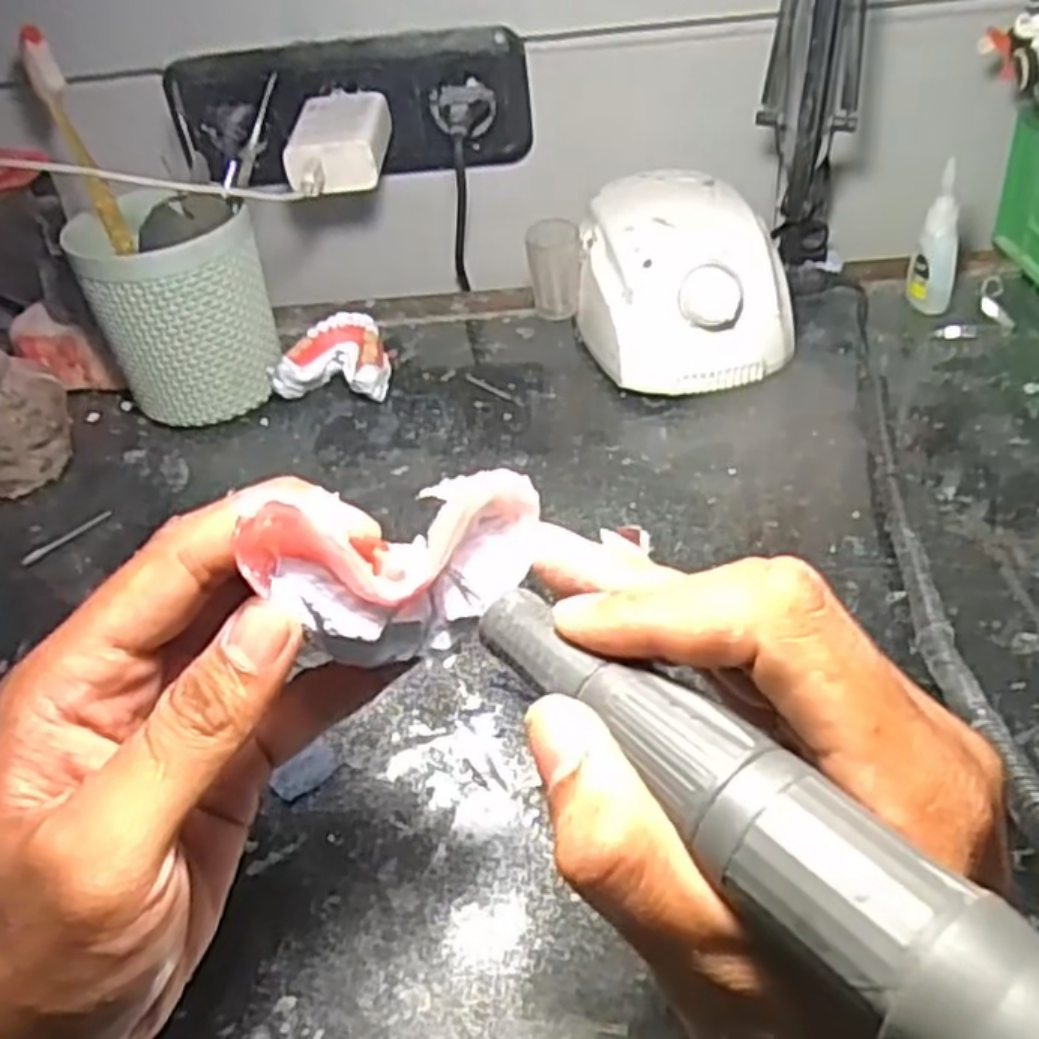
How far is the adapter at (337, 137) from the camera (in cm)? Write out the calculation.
Endpoints: (286, 143), (389, 143)
Physical size ≈ 6.1 cm
Size in the image = 389 - 286 = 103 px
Focal length ≈ 960 px
Distance = focal length × physical size / size in the image = 960 × 6.1 / 103 = 56.9 cm
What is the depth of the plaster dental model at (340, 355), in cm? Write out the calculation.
Endpoints: (273, 371), (392, 371)
Physical size ≈ 7.0 cm
Size in the image = 392 - 273 = 119 px
Distance = focal length × physical size / size in the image = 960 × 7.0 / 119 = 56.5 cm
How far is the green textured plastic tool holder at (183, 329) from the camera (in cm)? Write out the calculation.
Endpoints: (238, 206), (238, 417)
Physical size ≈ 12.0 cm
Size in the image = 417 - 206 = 211 px
Distance = focal length × physical size / size in the image = 960 × 12.0 / 211 = 54.6 cm
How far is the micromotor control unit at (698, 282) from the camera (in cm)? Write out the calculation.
Endpoints: (681, 169), (681, 396)
Physical size ≈ 13.0 cm
Size in the image = 396 - 169 = 227 px
Distance = focal length × physical size / size in the image = 960 × 13.0 / 227 = 55.0 cm
